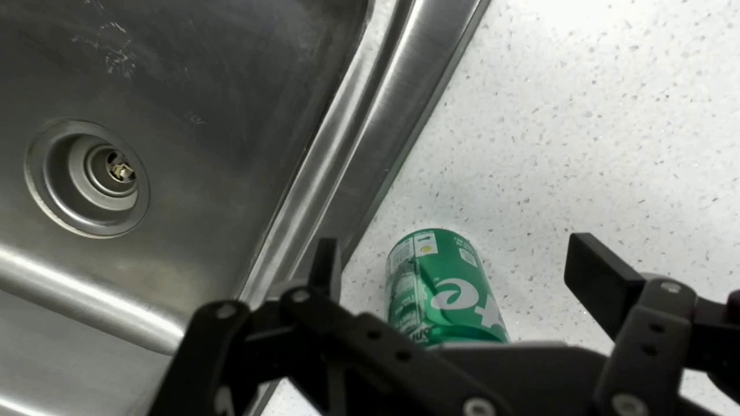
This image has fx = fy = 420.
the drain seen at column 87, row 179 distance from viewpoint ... 39 centimeters
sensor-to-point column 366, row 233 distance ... 26 centimeters
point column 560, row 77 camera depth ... 23 centimeters
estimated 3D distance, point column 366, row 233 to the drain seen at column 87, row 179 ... 30 centimeters
